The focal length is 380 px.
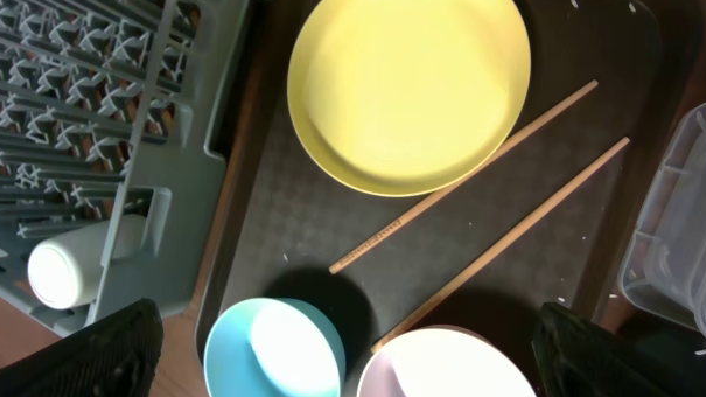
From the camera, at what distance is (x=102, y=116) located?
38.8 cm

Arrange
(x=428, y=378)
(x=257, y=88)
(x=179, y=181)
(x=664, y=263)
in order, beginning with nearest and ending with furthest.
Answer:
(x=664, y=263) → (x=428, y=378) → (x=179, y=181) → (x=257, y=88)

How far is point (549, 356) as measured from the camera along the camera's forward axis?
9.0 cm

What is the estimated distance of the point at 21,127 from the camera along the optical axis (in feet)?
1.399

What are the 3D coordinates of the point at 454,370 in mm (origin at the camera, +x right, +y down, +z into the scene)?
(74, 126, 279)

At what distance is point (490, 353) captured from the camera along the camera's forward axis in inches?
9.49

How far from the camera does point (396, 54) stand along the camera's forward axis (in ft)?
0.999

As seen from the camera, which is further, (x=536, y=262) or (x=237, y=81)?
(x=237, y=81)

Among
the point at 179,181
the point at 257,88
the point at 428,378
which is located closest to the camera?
the point at 428,378

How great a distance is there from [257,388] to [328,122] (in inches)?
9.50

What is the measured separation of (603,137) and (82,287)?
397 mm

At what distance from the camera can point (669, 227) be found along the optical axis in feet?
0.795

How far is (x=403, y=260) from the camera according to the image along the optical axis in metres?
0.303

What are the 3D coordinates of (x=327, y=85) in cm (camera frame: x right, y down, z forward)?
(-2.2, -9.6, 32.1)

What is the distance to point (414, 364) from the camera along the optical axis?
0.289m

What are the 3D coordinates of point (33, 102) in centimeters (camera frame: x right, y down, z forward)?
(-34.7, -10.4, 39.7)

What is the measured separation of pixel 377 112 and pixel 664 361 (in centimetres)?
25.9

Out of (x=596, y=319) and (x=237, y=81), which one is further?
(x=237, y=81)

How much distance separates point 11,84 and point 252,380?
0.437 metres

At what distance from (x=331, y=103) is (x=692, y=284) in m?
0.255

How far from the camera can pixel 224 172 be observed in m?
0.356

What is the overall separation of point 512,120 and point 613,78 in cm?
7.2

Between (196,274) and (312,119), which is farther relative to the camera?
(196,274)
